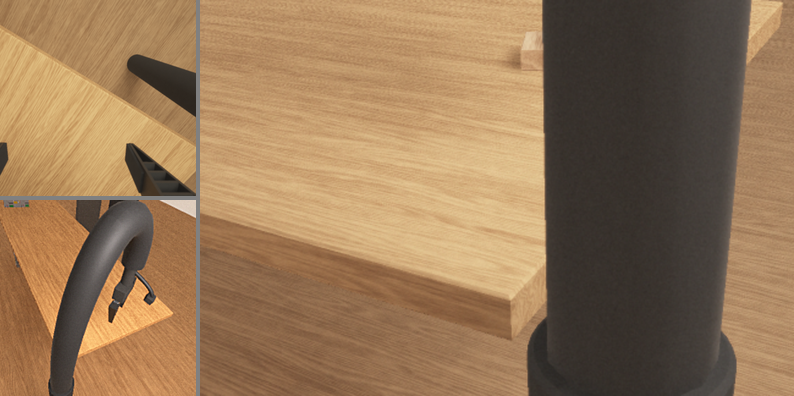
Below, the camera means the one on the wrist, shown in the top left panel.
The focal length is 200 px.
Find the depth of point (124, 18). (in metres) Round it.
about 0.92m
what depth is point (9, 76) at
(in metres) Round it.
about 0.27m
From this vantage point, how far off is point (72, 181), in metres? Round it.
about 0.33m
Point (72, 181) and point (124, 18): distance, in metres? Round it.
about 0.78m
